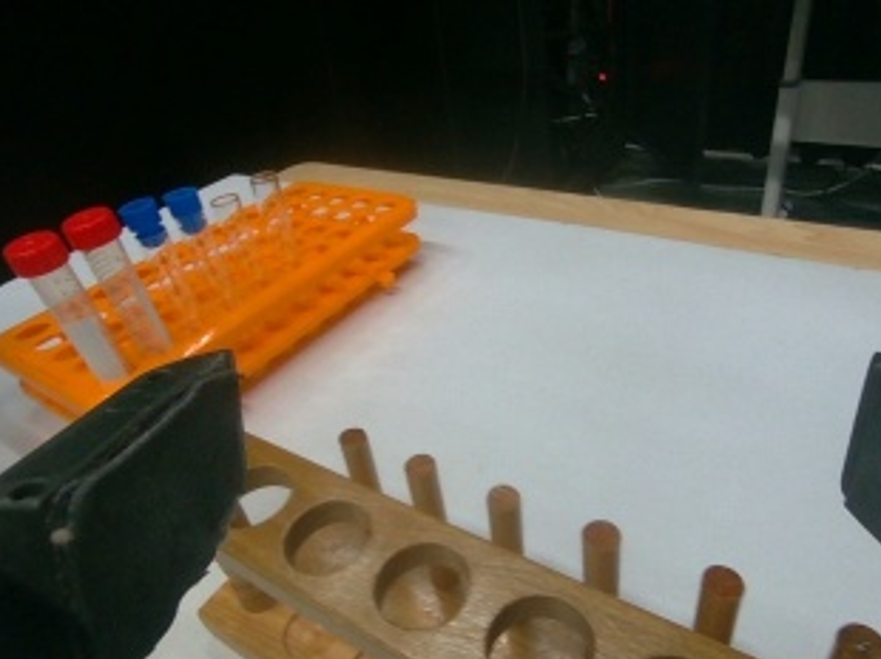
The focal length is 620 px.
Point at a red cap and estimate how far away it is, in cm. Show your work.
Position in the image: (35, 251)
Edge pixels: (9, 266), (62, 240)
Span in pixels = sqrt((62 - 9)^2 + (266 - 240)^2) = 59 px
True span: about 2.3 cm
Distance from the camera = focal length * true span / span in pixels = 620 * 2.3 / 59 = 24.2 cm
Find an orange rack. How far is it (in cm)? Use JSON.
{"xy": [353, 245], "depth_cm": 39.0}
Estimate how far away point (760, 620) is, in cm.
21.3
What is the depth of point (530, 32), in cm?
144.8
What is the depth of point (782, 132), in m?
1.516
